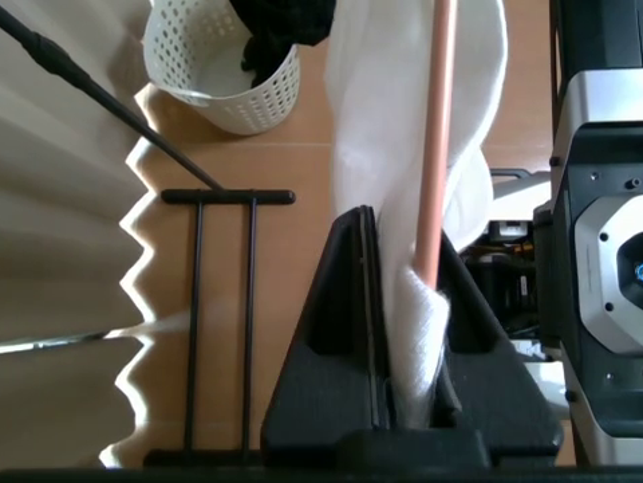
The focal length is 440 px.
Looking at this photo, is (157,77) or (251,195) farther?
(251,195)

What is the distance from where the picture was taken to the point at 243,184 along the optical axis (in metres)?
1.38

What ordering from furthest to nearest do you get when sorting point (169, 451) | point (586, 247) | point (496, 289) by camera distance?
1. point (169, 451)
2. point (496, 289)
3. point (586, 247)

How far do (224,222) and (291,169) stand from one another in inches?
10.40

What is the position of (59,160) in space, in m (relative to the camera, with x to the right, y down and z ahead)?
(-0.569, -0.177, 0.984)

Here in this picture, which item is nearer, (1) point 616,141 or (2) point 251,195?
(1) point 616,141

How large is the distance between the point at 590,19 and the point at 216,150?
3.850 ft

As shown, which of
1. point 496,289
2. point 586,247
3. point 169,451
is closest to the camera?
point 586,247

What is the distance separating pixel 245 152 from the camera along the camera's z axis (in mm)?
1398

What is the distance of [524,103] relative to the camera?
134.4cm

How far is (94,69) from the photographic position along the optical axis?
3.825 ft

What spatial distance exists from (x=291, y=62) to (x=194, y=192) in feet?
1.65

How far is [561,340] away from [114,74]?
4.285 feet

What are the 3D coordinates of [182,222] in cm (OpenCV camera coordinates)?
(-43.0, -6.1, 138.9)

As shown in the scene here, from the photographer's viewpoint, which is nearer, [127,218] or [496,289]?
[496,289]

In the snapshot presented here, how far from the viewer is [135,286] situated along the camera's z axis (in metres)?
1.37

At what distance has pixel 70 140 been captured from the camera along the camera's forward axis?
103.6cm

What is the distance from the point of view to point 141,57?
1381mm

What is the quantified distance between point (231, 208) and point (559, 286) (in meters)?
1.09

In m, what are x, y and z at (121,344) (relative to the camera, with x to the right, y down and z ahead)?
(-0.546, 0.281, 1.226)

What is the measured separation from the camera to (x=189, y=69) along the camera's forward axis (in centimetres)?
135.4

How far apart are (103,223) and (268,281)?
0.48 m

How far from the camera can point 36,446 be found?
0.93 metres
